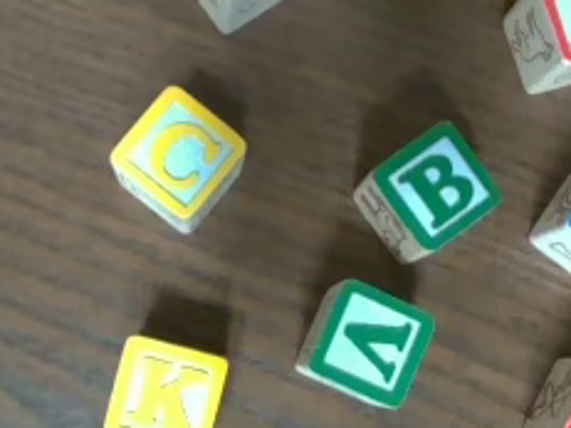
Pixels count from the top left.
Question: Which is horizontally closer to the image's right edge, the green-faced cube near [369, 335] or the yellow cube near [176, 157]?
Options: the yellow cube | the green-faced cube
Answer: the green-faced cube

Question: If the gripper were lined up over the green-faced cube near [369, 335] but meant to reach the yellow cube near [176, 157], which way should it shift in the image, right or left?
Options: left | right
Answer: left

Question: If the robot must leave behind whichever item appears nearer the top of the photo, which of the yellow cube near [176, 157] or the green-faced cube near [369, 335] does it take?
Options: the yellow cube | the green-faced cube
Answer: the green-faced cube

